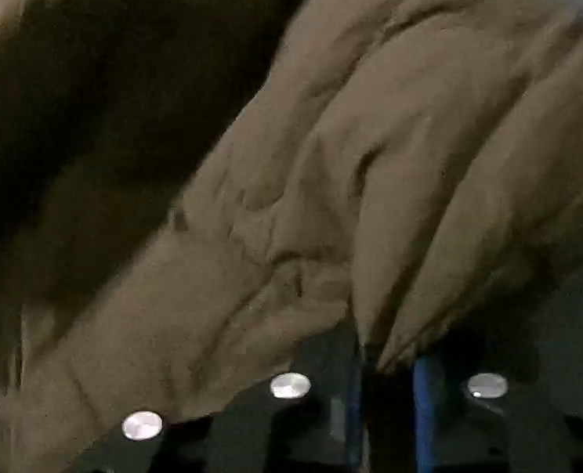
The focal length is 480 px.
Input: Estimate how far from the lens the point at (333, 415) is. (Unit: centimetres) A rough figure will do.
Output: 8 centimeters
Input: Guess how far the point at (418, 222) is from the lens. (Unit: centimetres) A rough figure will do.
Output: 9 centimeters
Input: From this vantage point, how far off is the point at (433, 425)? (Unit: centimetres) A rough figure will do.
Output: 7 centimeters
